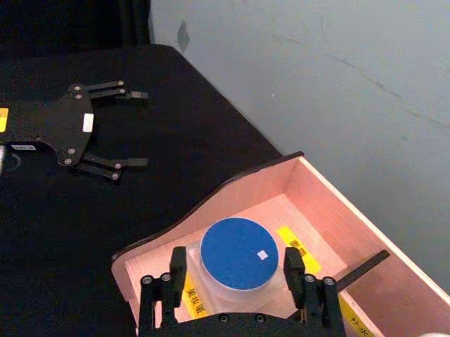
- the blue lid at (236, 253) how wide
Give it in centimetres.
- 5.1 cm.
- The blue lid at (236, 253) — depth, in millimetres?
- 181 mm.
